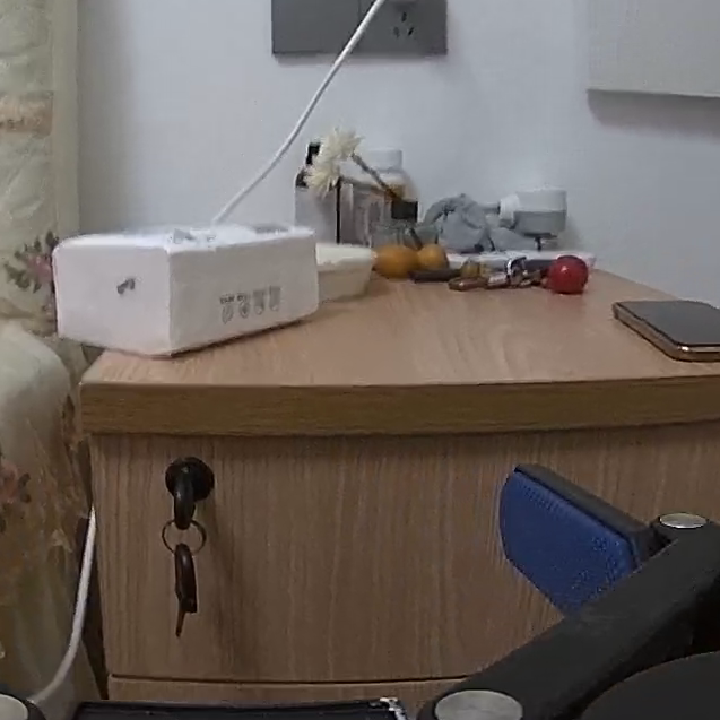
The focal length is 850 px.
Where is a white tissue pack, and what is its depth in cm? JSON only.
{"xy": [188, 287], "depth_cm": 42.7}
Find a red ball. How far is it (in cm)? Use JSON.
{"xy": [569, 276], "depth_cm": 61.3}
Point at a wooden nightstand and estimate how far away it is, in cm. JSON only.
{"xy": [453, 400], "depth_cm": 37.6}
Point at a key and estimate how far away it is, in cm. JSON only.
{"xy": [188, 491], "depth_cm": 38.2}
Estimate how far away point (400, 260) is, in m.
0.697
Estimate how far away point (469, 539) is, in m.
0.394
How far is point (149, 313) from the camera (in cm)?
42.5
